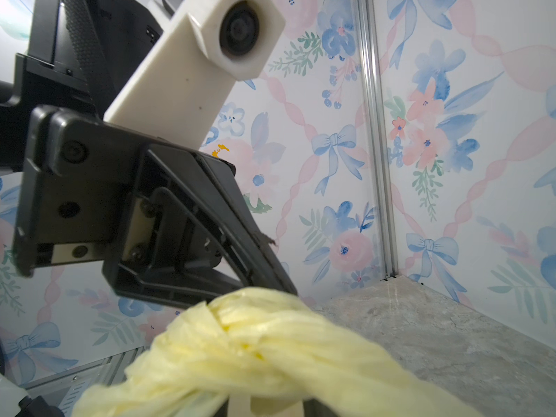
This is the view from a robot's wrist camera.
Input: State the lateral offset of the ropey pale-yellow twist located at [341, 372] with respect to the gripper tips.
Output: Something like 2.0 cm to the right.
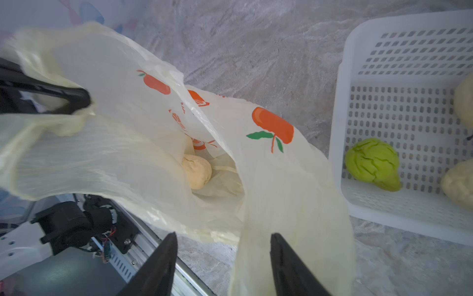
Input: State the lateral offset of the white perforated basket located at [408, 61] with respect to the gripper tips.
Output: Something like 29.9 cm to the right.
